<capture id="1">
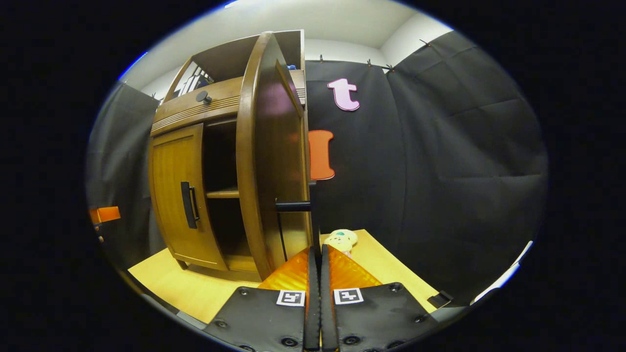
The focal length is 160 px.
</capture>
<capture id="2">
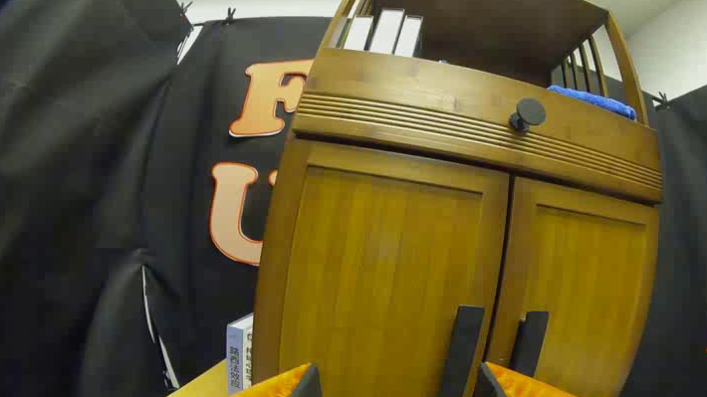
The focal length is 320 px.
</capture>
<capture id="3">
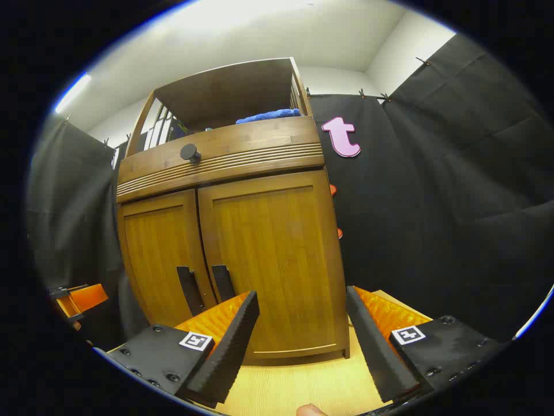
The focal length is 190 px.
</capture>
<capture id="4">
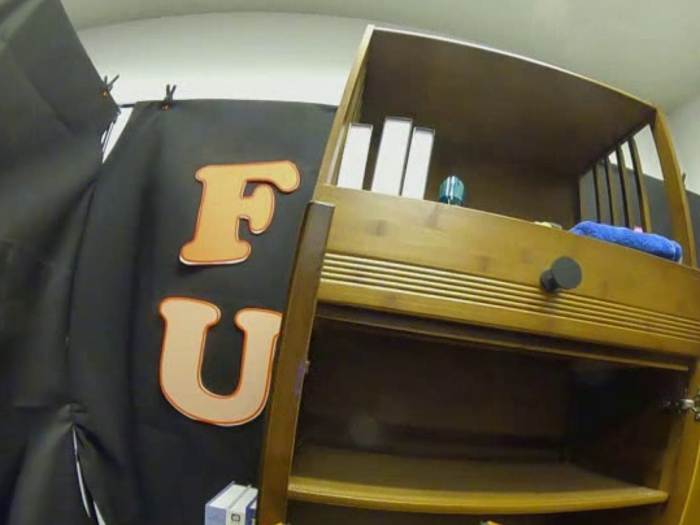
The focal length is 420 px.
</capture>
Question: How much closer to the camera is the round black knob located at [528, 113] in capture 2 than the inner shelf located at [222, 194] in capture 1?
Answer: 2.3 in.

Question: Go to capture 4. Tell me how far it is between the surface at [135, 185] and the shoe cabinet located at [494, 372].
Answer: Approximately 41.8 in.

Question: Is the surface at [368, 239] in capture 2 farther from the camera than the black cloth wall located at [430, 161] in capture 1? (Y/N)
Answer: N.

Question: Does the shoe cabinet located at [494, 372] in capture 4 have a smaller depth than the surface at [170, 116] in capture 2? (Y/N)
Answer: Y.

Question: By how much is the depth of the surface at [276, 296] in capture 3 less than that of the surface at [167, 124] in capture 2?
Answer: 24.4 in.

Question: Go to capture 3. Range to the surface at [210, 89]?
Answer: Approximately 24.8 in.

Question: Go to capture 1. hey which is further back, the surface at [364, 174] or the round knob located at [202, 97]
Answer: The surface at [364, 174].

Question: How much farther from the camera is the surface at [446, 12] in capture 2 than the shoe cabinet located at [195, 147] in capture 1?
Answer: 13.6 in.

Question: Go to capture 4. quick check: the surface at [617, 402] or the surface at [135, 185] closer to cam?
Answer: The surface at [617, 402].

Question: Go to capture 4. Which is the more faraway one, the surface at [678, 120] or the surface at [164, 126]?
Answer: The surface at [678, 120].

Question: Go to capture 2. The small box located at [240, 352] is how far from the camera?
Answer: Approximately 20.8 in.

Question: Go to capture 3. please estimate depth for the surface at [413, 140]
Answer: Approximately 31.9 in.

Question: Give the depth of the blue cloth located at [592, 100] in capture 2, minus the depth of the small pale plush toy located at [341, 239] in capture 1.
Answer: -12.6 in.

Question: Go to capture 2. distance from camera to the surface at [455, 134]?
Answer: Approximately 14.5 in.

